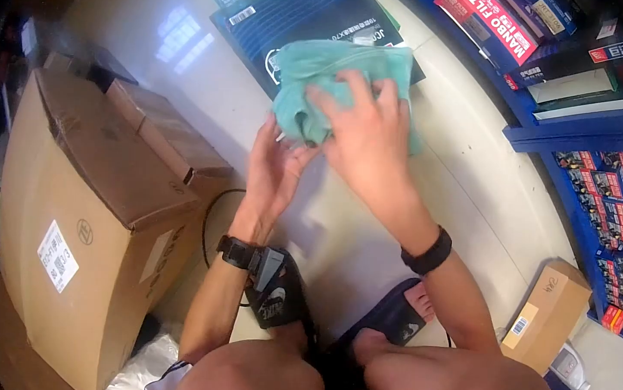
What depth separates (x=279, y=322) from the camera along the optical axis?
45.7 centimetres

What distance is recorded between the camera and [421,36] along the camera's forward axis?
472 mm

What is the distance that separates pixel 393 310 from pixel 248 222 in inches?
14.31

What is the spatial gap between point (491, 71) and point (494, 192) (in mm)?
283

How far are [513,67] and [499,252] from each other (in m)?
0.44

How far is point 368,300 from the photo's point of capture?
0.53 m

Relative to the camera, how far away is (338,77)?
0.29m

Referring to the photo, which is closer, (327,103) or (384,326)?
(327,103)

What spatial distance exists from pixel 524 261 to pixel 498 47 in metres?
0.54

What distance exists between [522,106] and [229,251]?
58.7cm

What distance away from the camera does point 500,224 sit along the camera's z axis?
513 millimetres

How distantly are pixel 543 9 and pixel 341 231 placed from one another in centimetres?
56.0

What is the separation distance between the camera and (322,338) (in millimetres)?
527

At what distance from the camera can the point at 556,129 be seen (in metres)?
0.34

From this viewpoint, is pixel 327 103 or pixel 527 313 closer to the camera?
pixel 327 103

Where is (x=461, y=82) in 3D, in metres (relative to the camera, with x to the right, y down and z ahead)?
(0.319, -0.256, 0.479)

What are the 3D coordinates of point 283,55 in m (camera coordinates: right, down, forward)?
(-0.043, -0.180, 0.310)

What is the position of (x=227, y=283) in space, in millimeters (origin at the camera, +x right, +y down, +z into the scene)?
(-119, 119, 340)

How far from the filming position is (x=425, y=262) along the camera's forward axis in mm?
282

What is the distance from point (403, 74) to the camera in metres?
0.33
